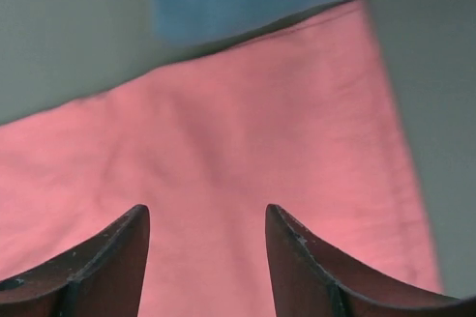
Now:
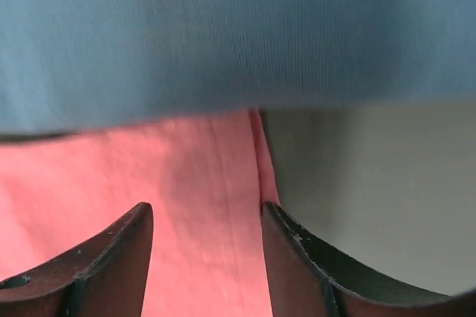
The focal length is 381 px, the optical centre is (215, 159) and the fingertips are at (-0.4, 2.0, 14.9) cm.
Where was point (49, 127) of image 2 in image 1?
[228, 34]
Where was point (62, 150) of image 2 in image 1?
[221, 61]
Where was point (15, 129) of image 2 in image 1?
[201, 40]
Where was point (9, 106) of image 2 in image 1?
[202, 17]
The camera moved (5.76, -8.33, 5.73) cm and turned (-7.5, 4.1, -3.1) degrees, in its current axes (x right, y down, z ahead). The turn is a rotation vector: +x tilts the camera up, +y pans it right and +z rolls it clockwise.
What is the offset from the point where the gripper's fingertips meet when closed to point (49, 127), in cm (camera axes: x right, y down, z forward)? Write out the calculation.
In image 1: (228, 34)
Lens distortion: small
Without the rotation = (228, 34) rotated by (7.5, -4.1, 3.1) degrees = (209, -24)
Disparity in x = 209 - 49 = 160 px
Pixels from centre = 209 - 215 = -6 px
Depth = (focal length * move right - pixels from centre * move ahead) / disparity = (381 * 5.76 - (-6) * 5.73) / 160 = (2194.56 - (-34.38)) / 160 = 2228.94 / 160 = 13.9 cm
Right of the camera = (x - centre x) * depth / focal length = (49 - 215) * 13.9 / 381 = -6.1 cm
Down from the camera = (y - centre y) * depth / focal length = (127 - 159) * 13.9 / 381 = -1.2 cm
Offset = (right, down, depth) - fingertips = (-6.1, -1.2, 13.9) - (-0.4, 2.0, 14.9) = (-5.7, -3.2, -1.0) cm
If I closed now, would that point be between the fingertips? no
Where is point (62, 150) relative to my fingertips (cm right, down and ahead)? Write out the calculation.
In image 1: (221, 61)
Lens distortion: small
Without the rotation = (221, 61) rotated by (7.5, -4.1, 3.1) degrees = (200, 5)
Disparity in y = 5 - 150 = -145 px
Pixels from centre = 5 - 159 = -154 px
Depth = (focal length * move down - pixels from centre * move ahead) / disparity = (381 * (-8.33) - (-154) * 5.73) / (-145) = (-3173.73 - (-882.42)) / (-145) = -2291.31 / (-145) = 15.8 cm
Right of the camera = (x - centre x) * depth / focal length = (62 - 215) * 15.8 / 381 = -6.3 cm
Down from the camera = (y - centre y) * depth / focal length = (150 - 159) * 15.8 / 381 = -0.4 cm
Offset = (right, down, depth) - fingertips = (-6.3, -0.4, 15.8) - (-0.4, 2.0, 14.9) = (-5.9, -2.4, 0.9) cm
If I closed now, would that point be between the fingertips? no
